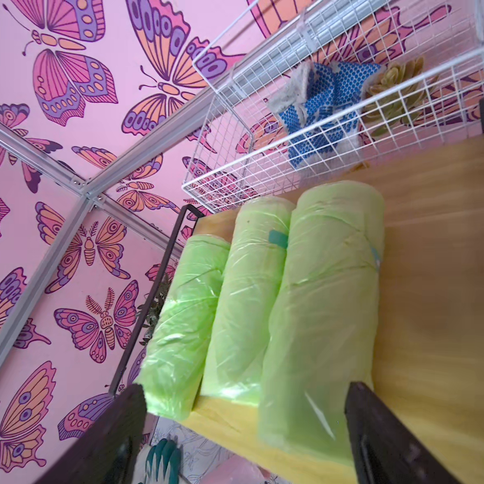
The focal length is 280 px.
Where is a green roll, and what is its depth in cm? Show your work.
Position in the image: (257, 254)
Opposite edges: (229, 399), (266, 197)
Apparent size = sqrt((266 - 229)^2 + (399 - 197)^2) = 205 px
True size: about 12.9 cm
Distance = focal length * true size / apparent size = 280 * 12.9 / 205 = 17.6 cm
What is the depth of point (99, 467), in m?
0.071
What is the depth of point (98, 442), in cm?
7.1
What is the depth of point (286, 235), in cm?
19.1
